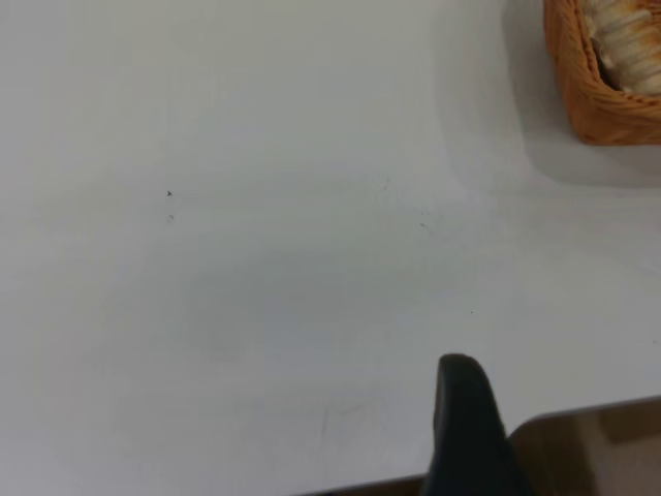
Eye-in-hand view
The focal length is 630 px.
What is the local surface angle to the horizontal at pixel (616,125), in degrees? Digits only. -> 67
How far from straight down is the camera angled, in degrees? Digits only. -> 25
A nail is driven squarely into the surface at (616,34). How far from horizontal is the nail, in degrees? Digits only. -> 43
